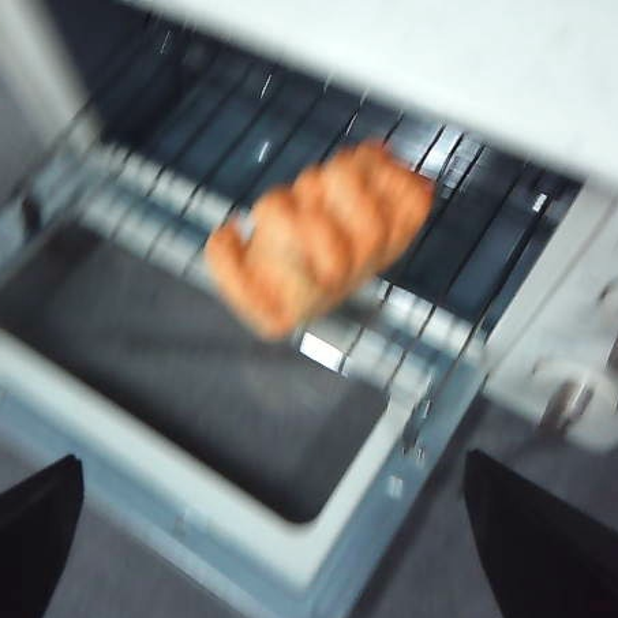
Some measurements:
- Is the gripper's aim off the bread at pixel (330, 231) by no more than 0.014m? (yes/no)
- no
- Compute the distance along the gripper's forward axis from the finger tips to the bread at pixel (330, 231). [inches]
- It's 5.8in.
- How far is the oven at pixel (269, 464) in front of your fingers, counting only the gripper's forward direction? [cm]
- 18.8cm along the approach axis.
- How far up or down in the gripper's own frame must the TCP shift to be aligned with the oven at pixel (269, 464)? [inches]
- The gripper should go 4.9in down.
